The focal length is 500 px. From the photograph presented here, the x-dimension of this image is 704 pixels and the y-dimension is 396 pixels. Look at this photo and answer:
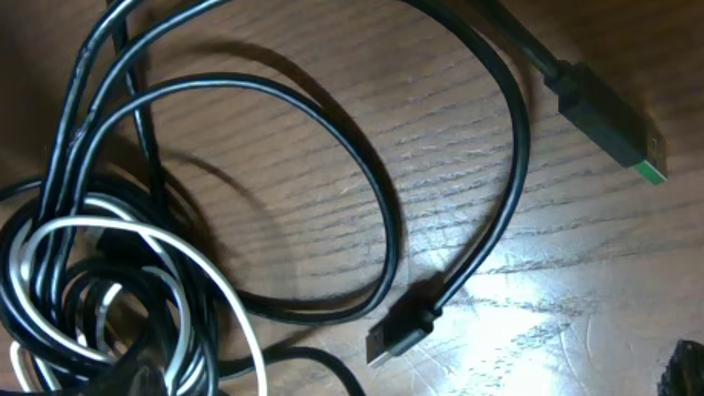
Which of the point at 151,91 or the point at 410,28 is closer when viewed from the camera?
the point at 410,28

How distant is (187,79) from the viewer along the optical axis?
0.553ft

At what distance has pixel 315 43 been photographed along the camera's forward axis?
0.158 metres

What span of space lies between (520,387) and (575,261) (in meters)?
0.051

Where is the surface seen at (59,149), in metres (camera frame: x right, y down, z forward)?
(-0.099, -0.016, 0.180)

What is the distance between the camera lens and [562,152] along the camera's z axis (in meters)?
0.141

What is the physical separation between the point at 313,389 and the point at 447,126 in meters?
0.118

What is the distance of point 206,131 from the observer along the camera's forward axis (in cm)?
18.1

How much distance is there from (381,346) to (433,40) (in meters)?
0.103

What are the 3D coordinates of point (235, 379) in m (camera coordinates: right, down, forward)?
(-0.049, 0.077, 0.212)

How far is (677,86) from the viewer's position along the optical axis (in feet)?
0.412

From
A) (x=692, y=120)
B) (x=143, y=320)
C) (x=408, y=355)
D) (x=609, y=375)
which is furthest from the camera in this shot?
(x=143, y=320)

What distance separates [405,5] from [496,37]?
28 mm

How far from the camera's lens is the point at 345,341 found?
18.7cm

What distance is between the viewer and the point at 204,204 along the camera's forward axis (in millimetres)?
191

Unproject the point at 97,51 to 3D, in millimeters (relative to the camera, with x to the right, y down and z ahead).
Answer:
(-83, -48, 175)

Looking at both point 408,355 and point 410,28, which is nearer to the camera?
point 410,28

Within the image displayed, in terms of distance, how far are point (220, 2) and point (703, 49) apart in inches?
5.46

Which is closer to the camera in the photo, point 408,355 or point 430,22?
point 430,22

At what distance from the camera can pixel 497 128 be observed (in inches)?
5.73

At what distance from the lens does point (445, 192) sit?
0.157m

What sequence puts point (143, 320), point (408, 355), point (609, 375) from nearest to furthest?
point (609, 375), point (408, 355), point (143, 320)
